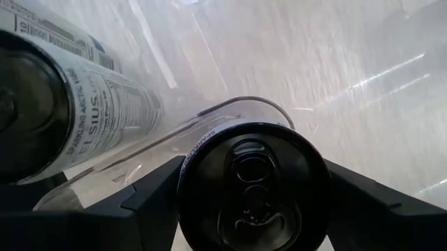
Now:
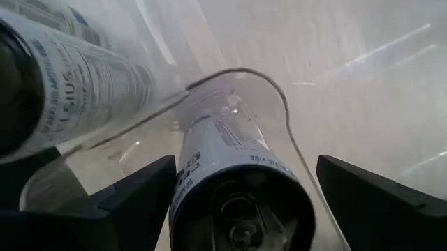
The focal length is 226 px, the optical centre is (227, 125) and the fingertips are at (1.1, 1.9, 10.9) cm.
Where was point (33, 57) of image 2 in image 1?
[67, 84]
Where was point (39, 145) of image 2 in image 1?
[61, 166]
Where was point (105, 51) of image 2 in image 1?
[123, 77]
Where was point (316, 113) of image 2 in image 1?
[320, 138]
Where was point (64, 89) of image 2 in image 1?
[91, 113]
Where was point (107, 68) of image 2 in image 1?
[126, 94]
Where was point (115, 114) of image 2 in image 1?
[125, 139]
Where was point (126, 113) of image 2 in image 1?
[137, 137]
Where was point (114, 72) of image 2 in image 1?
[131, 97]
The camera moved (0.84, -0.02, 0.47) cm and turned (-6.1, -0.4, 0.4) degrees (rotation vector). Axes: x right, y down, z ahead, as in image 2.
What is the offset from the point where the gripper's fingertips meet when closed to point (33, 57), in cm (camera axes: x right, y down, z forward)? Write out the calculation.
Same point in image 1: (67, 84)
Lens distortion: small
Corrected for the turn = (67, 84) rotated by (6.1, 0.4, -0.4) degrees = (65, 60)
Parallax in x = 65 - 33 = 32 px
Pixels from centre = 65 - 227 = -162 px
Depth = (focal length * move right - pixels from centre * move ahead) / parallax = (226 * 0.84 - (-162) * 0.47) / 32 = (189.84 - (-76.14)) / 32 = 265.98 / 32 = 8.3 cm
Right of the camera: about -7.3 cm
Down from the camera: about -2.6 cm
From the fingertips = (right, down, depth) - fingertips = (-7.3, -2.6, 8.3) - (1.1, 1.9, 10.9) = (-8.4, -4.5, -2.6) cm
Between the fingers? no
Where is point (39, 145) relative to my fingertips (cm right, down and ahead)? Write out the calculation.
Same point in image 1: (61, 166)
Lens distortion: small
Corrected for the turn = (61, 166) rotated by (6.1, 0.4, -0.4) degrees = (66, 143)
Parallax in x = 66 - 39 = 27 px
Pixels from centre = 66 - 227 = -161 px
Depth = (focal length * move right - pixels from centre * move ahead) / parallax = (226 * 0.84 - (-161) * 0.47) / 27 = (189.84 - (-75.67)) / 27 = 265.51 / 27 = 9.8 cm
Right of the camera = (x - centre x) * depth / focal length = (39 - 227) * 9.8 / 226 = -8.2 cm
Down from the camera = (y - centre y) * depth / focal length = (145 - 125) * 9.8 / 226 = 0.9 cm
From the fingertips = (right, down, depth) - fingertips = (-8.2, 0.9, 9.8) - (1.1, 1.9, 10.9) = (-9.3, -1.0, -1.1) cm
Between the fingers? no
